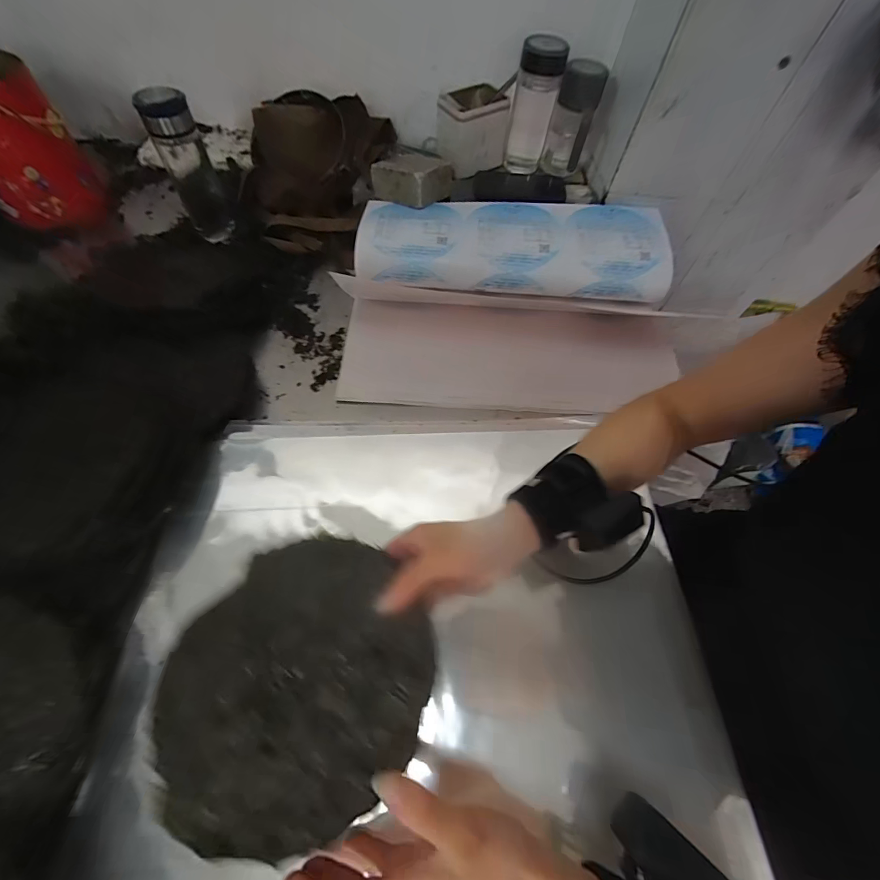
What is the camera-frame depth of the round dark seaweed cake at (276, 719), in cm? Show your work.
Edge pixels: (294, 541), (294, 858)
True span across the view ≈ 23.4 cm
Apparent span = 858 − 541 = 317 px
Focal length ≈ 380 px
Distance from the camera = focal length × true span / apparent span = 380 × 23.4 / 317 = 28.1 cm
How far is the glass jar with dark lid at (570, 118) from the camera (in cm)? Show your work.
Edge pixels: (591, 59), (552, 174)
True span across the view ≈ 22.7 cm
Apparent span = √((591 − 552)² + (174 − 59)²) = 121 px
Distance from the camera = focal length × true span / apparent span = 380 × 22.7 / 121 = 71.3 cm
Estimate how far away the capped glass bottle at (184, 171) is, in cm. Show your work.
Edge pixels: (152, 86), (227, 237)
True span across the view ≈ 25.5 cm
Apparent span = √((227 − 152)² + (237 − 86)²) = 169 px
Distance from the camera = focal length × true span / apparent span = 380 × 25.5 / 169 = 57.3 cm
